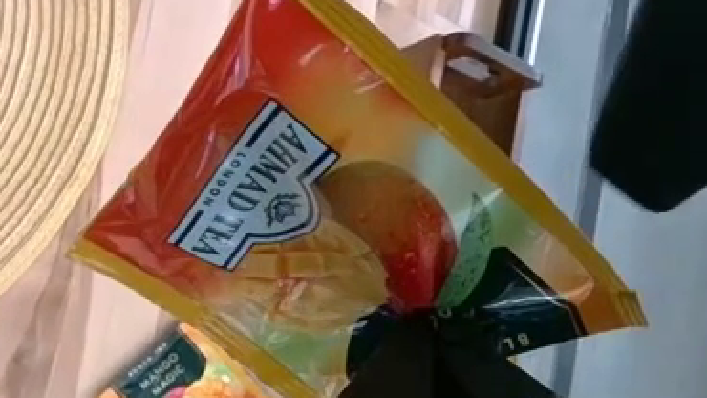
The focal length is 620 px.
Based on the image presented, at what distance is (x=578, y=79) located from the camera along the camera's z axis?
173.2 centimetres

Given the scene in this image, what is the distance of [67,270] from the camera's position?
0.30m

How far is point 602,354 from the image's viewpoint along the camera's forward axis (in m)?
1.76

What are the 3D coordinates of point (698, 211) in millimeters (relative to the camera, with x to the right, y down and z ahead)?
(1156, 41, 2024)

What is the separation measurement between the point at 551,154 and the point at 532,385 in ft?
5.51

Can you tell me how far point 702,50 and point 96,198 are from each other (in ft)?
0.97

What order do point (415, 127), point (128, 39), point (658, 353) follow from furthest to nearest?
point (658, 353) > point (128, 39) > point (415, 127)

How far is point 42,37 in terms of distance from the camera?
29.9 centimetres

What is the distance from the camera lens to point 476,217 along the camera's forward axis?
0.09 metres

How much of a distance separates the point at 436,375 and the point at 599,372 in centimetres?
186.5

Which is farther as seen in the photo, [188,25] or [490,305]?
[188,25]

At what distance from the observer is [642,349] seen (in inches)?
73.10

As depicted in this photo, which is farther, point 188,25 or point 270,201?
point 188,25

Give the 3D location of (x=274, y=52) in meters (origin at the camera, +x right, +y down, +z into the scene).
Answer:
(-0.010, -0.019, 0.083)

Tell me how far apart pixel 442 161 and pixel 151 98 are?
268 mm

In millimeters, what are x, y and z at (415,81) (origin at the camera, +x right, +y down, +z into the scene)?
(8, -15, 83)

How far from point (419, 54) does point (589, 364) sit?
5.248 feet

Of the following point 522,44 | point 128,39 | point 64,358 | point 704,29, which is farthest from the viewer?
point 522,44

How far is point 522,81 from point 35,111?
10.59 inches

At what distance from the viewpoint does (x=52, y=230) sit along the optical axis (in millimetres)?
297

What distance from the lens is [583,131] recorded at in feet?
5.70

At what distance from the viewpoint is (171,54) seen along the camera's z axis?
0.33 m

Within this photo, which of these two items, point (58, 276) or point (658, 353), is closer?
point (58, 276)
